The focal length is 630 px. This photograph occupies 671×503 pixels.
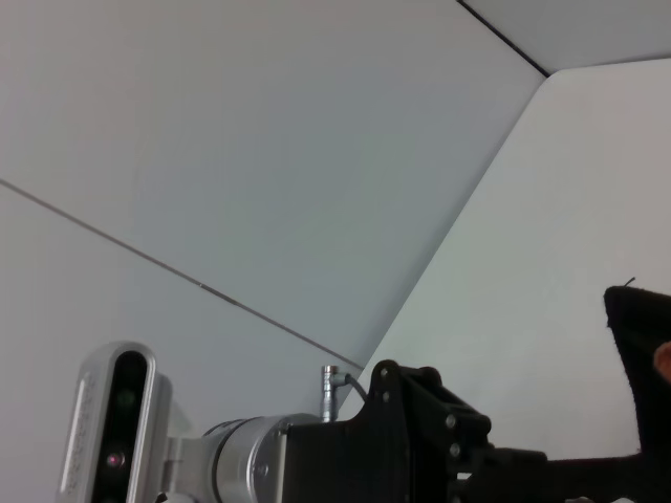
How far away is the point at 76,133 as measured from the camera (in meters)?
0.64

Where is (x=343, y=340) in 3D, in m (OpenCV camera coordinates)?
(0.001, 0.107, 0.779)

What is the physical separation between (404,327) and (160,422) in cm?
44.5

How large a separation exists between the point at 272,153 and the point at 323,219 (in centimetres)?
9.7

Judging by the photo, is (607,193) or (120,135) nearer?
(607,193)

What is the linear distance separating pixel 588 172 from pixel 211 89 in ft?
1.28

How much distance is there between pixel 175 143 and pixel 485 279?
35.3 cm

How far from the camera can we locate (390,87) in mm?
745

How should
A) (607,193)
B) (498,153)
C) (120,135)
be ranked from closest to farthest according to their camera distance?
(607,193) < (120,135) < (498,153)

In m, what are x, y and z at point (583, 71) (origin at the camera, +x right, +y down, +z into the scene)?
(0.259, -0.196, 0.691)

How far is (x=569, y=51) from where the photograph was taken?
0.71 meters

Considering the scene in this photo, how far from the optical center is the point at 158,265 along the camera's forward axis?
0.69 m

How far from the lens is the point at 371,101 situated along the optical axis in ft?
2.43

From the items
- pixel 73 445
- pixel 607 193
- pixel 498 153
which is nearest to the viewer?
pixel 73 445

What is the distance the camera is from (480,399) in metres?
0.56

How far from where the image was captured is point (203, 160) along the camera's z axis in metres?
0.69

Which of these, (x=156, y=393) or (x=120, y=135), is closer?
(x=156, y=393)

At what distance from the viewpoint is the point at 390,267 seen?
78.1 centimetres

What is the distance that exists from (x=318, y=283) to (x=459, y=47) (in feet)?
1.08

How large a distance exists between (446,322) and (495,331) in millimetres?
81

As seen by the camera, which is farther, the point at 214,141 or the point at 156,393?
the point at 214,141

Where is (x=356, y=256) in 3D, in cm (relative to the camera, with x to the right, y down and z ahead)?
(1.7, 0.4, 76.5)

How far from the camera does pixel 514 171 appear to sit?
0.70m
